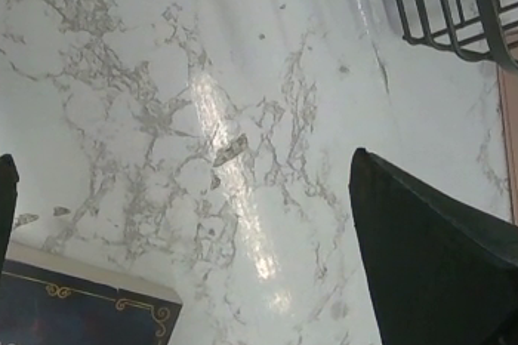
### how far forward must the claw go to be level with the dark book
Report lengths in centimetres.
2.1 centimeters.

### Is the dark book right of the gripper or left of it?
Left.

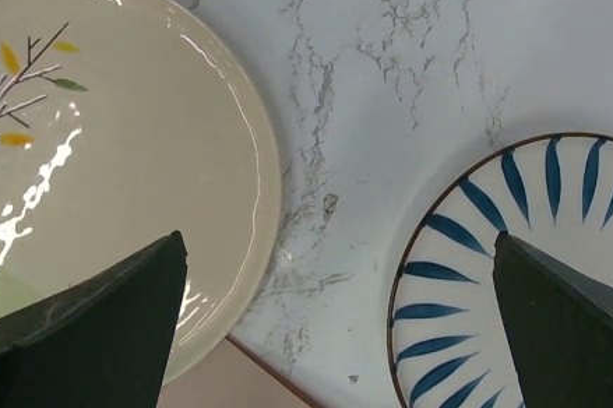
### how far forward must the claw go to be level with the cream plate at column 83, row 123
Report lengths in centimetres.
10.9 centimeters.

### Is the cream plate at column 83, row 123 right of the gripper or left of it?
Left.

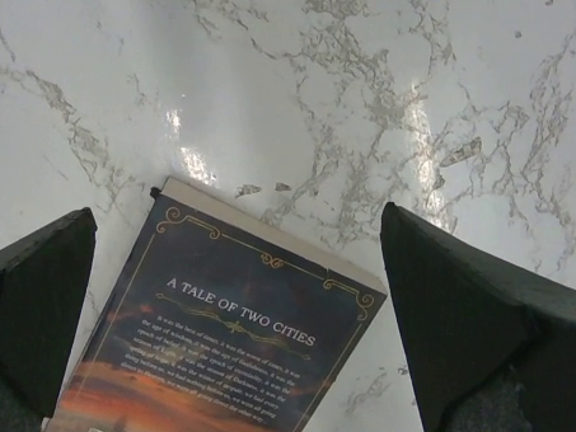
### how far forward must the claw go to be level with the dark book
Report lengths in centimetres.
3.1 centimeters.

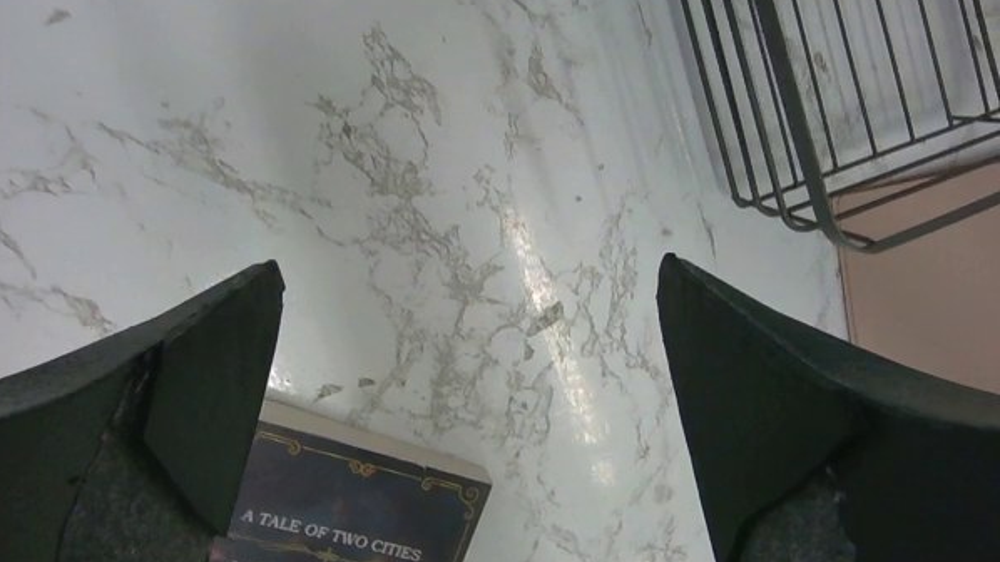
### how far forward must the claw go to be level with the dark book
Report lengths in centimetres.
0.7 centimeters.

